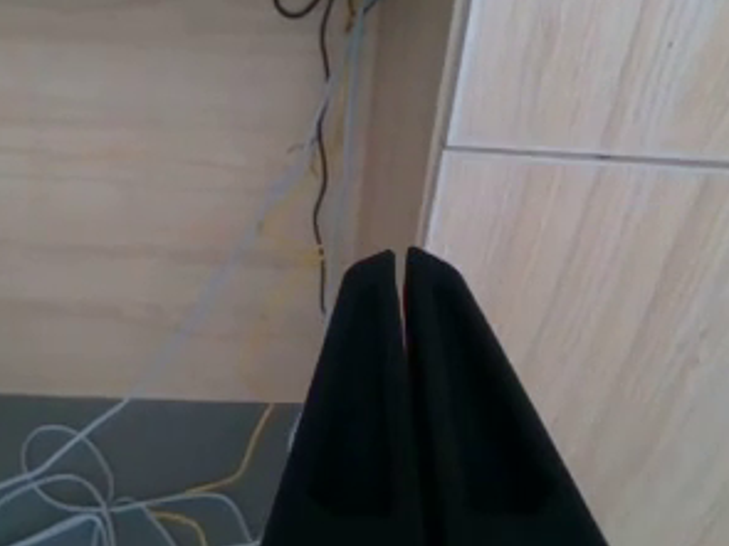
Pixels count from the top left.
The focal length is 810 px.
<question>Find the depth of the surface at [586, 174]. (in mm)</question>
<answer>roughly 498 millimeters</answer>
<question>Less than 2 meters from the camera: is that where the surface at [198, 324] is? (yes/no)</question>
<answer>yes</answer>
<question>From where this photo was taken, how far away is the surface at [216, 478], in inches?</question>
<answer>roughly 47.0 inches</answer>
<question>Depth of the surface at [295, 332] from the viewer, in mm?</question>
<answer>roughly 1217 millimeters</answer>
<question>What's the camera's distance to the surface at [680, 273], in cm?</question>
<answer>roughly 55.3 centimeters</answer>
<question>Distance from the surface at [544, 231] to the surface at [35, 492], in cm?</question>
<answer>roughly 91.6 centimeters</answer>
